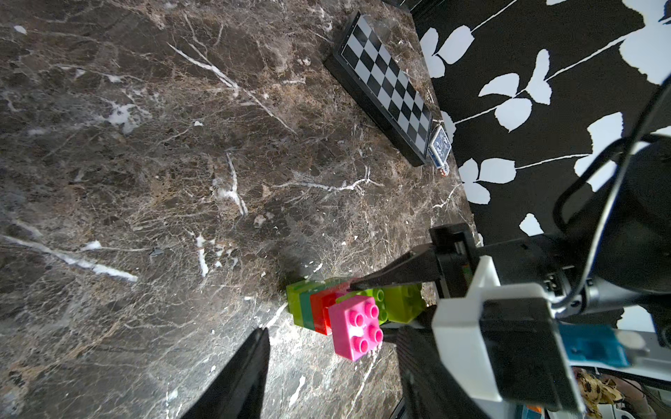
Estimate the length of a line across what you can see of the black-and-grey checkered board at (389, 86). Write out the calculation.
Real size ≈ 26.1 cm
Edge pixels: (351, 34), (428, 139)
Size in the image = √((428 - 351)² + (139 - 34)²) = 130 px
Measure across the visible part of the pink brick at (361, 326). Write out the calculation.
Real size ≈ 3.5 cm
Edge pixels: (332, 332), (378, 324)
Size in the image = √((378 - 332)² + (332 - 324)²) = 47 px
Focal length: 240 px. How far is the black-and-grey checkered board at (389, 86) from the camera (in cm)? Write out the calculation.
Depth = focal length · real size / size in the image = 240 · 26.1 / 130 = 48.2 cm
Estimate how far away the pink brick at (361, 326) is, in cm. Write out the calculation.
Depth = focal length · real size / size in the image = 240 · 3.5 / 47 = 17.9 cm
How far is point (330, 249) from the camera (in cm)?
34.6
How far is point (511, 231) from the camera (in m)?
0.715
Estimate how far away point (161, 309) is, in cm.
21.4
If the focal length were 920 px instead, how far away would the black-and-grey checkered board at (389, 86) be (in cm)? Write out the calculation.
Depth = focal length · real size / size in the image = 920 · 26.1 / 130 = 184.7 cm
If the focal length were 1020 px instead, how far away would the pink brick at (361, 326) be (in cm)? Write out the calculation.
Depth = focal length · real size / size in the image = 1020 · 3.5 / 47 = 76.0 cm
